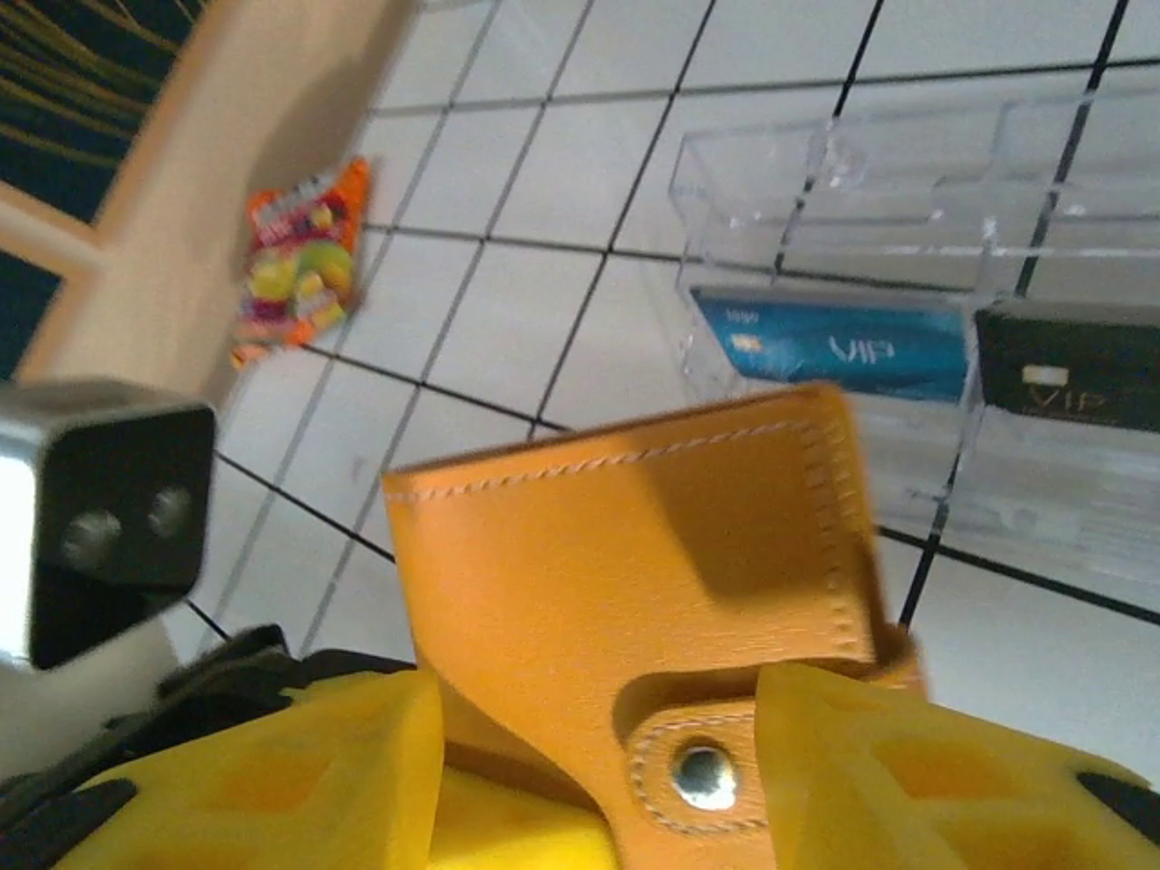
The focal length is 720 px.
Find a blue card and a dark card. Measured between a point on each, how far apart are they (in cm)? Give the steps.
Blue card: at (834, 341), depth ~ 23.8 cm
Dark card: at (1068, 385), depth ~ 20.6 cm
Gap across the image ~ 6.0 cm
Depth gap = 23.8 - 20.6 = 3.2 cm
Distance = sqrt(gap across the image**2 + depth gap**2) = sqrt(6.0**2 + 3.2**2) = 6.8 cm
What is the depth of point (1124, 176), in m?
0.257
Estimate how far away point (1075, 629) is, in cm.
22.5
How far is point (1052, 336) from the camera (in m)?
0.191
